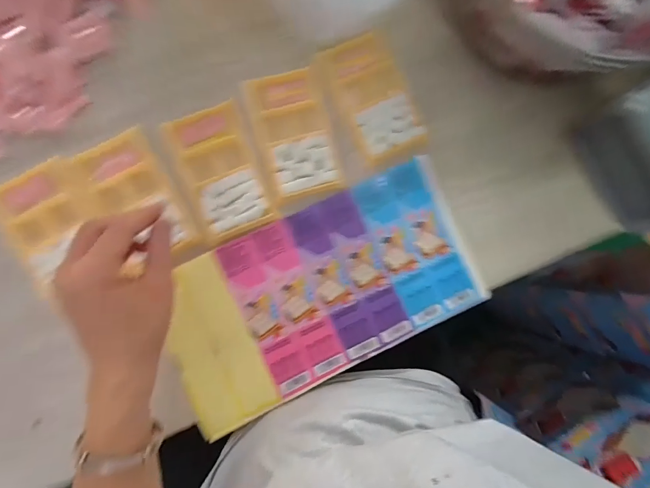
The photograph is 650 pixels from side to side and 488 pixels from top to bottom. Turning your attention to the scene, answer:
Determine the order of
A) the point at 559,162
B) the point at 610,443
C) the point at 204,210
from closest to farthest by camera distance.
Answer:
the point at 204,210, the point at 559,162, the point at 610,443

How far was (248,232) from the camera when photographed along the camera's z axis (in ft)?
1.210

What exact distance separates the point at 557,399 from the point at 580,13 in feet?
2.052

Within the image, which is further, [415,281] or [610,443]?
[610,443]

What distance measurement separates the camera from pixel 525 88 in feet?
1.325

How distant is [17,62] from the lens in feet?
1.105

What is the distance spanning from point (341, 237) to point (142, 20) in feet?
1.042

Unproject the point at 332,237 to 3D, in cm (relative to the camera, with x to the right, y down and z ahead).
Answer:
(0.9, -0.7, 37.7)

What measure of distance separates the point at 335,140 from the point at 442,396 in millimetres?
307

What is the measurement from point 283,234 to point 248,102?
0.468 feet

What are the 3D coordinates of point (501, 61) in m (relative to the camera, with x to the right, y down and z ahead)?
(0.186, -0.193, 0.371)

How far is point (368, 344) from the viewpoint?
0.378 m

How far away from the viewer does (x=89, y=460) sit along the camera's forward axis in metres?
0.249

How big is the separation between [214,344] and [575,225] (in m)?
0.434

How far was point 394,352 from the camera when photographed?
0.808 metres

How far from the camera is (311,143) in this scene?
0.372 metres

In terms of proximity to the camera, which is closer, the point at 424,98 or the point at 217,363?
the point at 217,363

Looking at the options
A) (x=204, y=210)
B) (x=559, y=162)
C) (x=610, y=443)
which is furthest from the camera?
(x=610, y=443)

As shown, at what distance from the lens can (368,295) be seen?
37.7 cm

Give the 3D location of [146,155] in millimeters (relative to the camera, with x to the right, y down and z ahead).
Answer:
(-185, -91, 364)

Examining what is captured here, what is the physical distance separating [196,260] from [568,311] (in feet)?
2.359

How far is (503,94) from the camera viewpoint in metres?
0.413
